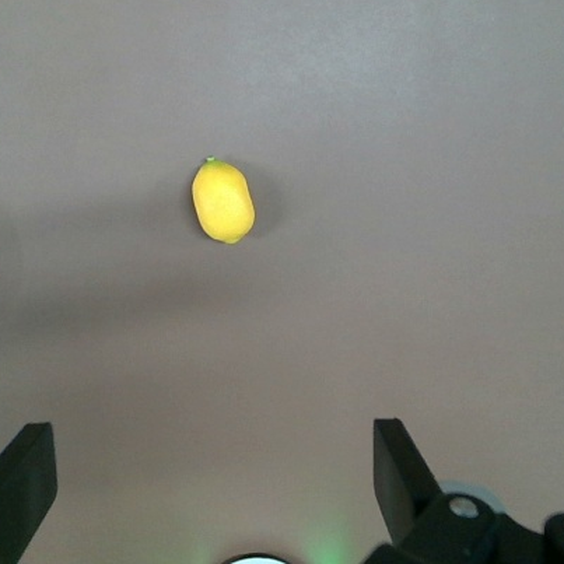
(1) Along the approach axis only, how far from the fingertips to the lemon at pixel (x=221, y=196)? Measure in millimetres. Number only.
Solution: 392
